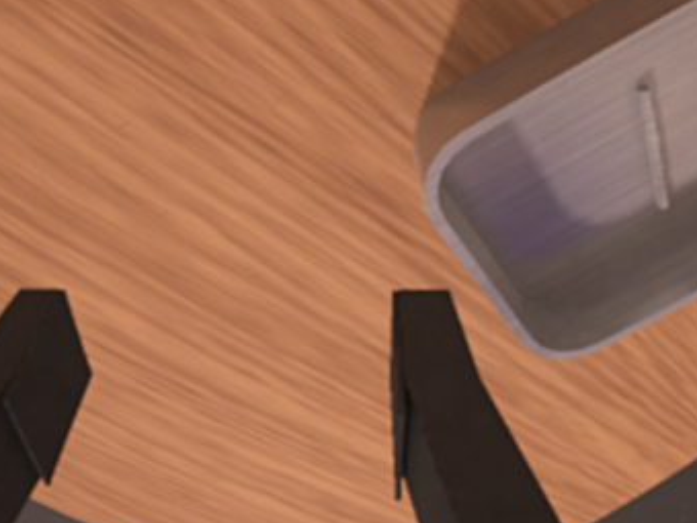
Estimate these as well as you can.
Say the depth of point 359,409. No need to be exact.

Roughly 28 centimeters.

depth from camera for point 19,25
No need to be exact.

Around 18 centimeters.

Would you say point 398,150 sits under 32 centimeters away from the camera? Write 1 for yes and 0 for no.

1

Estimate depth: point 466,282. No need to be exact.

About 24 centimeters from the camera.

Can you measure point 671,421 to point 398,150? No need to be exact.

Roughly 20 centimeters.

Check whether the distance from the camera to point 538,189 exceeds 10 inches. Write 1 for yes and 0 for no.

0

